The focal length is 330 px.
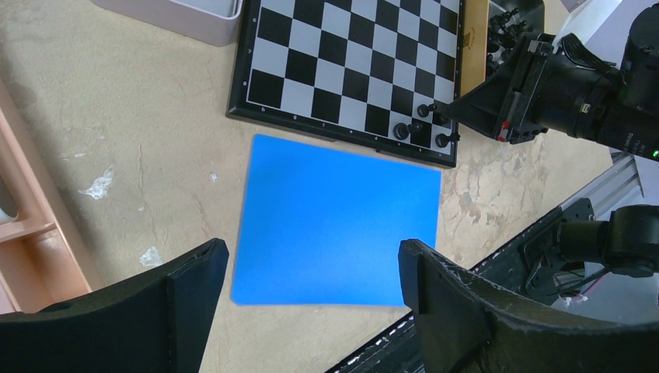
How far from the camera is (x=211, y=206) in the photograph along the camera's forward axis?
0.301 m

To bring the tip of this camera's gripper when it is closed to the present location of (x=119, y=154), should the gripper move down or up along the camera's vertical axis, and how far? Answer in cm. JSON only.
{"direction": "up", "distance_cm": 5.4}

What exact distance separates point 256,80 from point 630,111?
0.305 metres

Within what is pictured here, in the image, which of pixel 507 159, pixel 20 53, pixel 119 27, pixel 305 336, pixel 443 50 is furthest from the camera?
pixel 507 159

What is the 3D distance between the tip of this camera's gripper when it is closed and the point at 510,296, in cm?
8.3

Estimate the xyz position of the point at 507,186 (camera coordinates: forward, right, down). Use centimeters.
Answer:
(48.8, 25.3, -0.4)

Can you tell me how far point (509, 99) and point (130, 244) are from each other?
360 mm

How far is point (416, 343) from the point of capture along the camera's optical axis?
39.2cm

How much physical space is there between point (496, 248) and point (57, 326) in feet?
1.644

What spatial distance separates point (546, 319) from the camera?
2.54 inches

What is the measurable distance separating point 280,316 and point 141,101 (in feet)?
0.758

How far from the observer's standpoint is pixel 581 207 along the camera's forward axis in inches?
21.94

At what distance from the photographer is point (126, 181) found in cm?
27.1

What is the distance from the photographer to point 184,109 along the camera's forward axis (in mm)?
294

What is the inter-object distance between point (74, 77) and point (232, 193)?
0.152 meters

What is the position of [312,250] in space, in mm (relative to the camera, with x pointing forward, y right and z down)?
(337, -23, 61)

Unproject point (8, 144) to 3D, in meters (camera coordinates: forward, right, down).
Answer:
(0.211, -0.207, -0.029)

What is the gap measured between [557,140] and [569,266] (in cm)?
20.7

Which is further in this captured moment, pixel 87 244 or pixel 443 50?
pixel 443 50

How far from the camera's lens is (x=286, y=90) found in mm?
322

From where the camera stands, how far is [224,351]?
299mm

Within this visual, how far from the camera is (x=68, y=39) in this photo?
259mm

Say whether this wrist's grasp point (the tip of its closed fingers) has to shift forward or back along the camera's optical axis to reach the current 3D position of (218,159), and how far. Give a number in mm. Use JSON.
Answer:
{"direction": "forward", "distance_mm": 157}

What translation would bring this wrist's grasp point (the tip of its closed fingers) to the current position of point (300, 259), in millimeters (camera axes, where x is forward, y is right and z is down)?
(183, -26, 44)

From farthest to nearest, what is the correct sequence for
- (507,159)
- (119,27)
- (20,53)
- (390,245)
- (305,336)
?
(507,159) → (390,245) → (305,336) → (119,27) → (20,53)

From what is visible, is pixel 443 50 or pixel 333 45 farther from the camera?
pixel 443 50

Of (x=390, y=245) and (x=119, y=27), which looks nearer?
(x=119, y=27)
